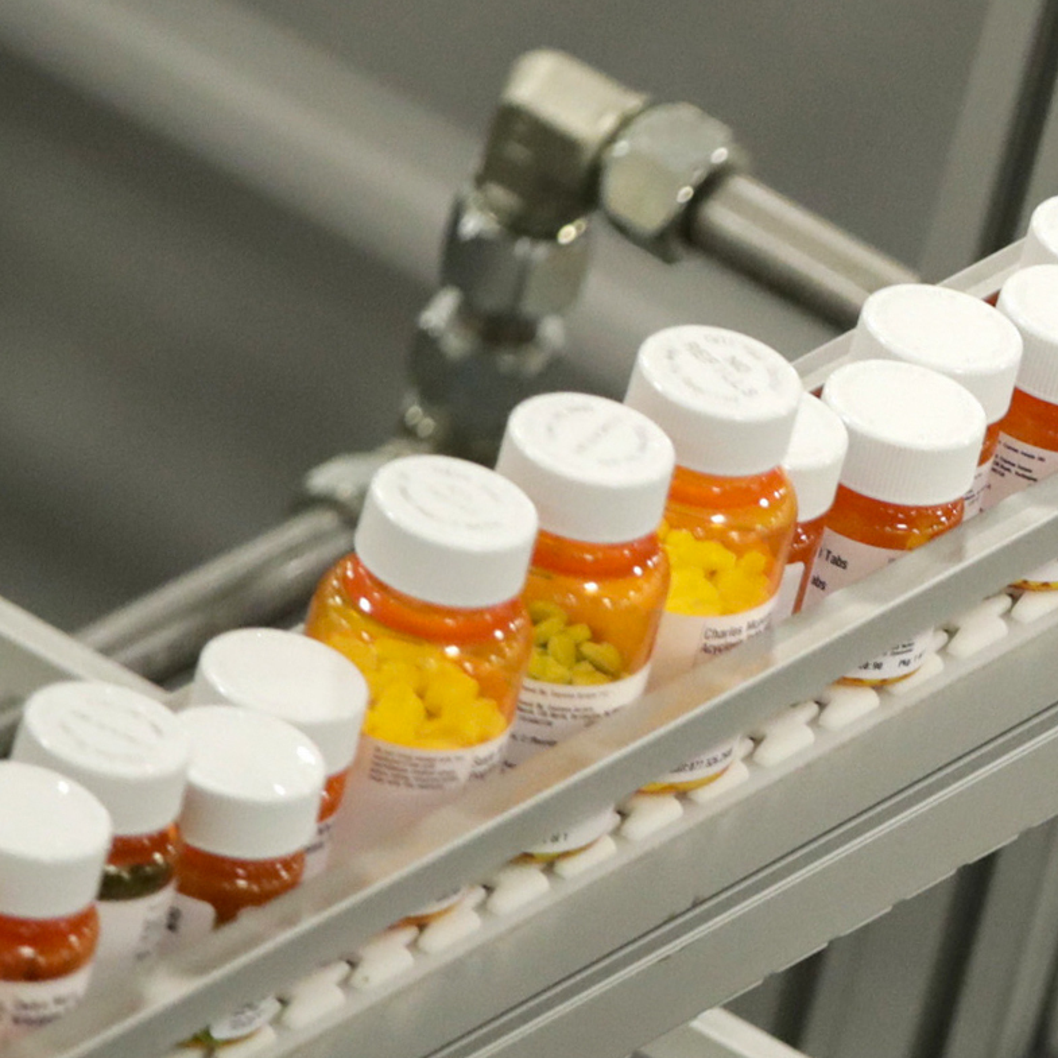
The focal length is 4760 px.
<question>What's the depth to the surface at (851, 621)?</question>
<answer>36 in.</answer>
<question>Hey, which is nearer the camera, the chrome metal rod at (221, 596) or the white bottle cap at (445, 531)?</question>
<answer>The white bottle cap.</answer>
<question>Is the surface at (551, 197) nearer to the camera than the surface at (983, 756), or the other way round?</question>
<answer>The surface at (983, 756).</answer>
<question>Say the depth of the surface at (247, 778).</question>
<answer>34 in.</answer>
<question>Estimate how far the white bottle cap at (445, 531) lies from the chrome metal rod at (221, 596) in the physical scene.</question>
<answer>10 in.</answer>
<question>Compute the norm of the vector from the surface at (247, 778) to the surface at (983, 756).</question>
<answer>7 in.</answer>
